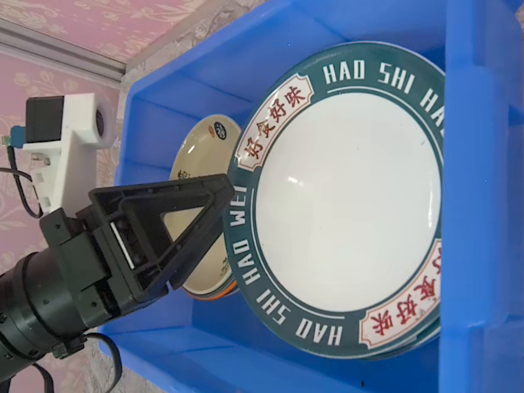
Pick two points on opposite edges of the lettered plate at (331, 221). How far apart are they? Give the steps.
Physical size ≈ 18.1 cm
Opposite edges: (329, 356), (336, 47)
Apparent size = √((336 - 329)² + (356 - 47)²) = 309 px
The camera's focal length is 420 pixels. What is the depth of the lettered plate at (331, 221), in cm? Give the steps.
Depth = focal length · physical size / apparent size = 420 · 18.1 / 309 = 24.6 cm
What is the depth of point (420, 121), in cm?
23.6
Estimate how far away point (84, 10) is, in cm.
63.2
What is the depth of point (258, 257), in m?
0.296
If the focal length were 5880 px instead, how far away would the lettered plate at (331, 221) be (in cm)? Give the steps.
Depth = focal length · physical size / apparent size = 5880 · 18.1 / 309 = 344.4 cm
